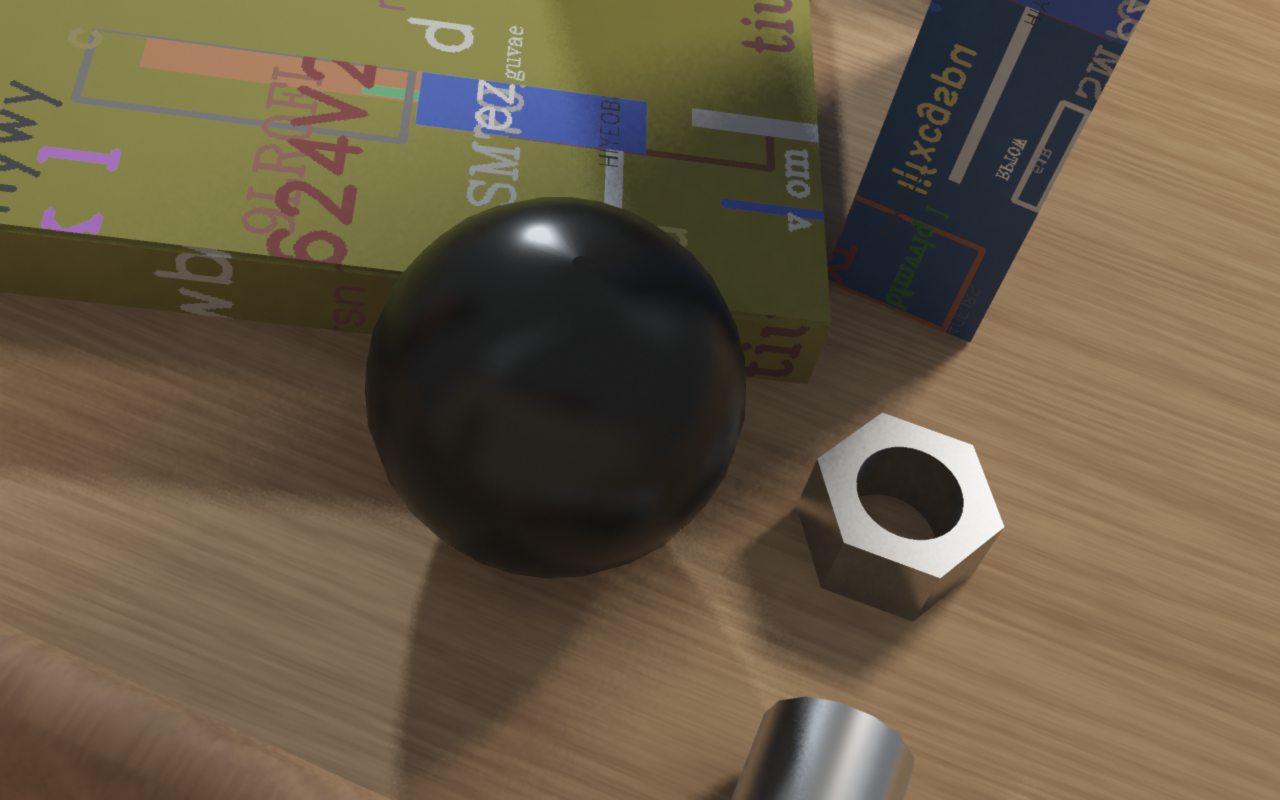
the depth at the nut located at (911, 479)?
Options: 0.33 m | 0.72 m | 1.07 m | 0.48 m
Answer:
0.33 m
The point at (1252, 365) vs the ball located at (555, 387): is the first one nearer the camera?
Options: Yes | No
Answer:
No
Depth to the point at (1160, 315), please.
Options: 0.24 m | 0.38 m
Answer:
0.38 m
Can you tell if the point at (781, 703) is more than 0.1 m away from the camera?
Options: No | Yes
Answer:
Yes
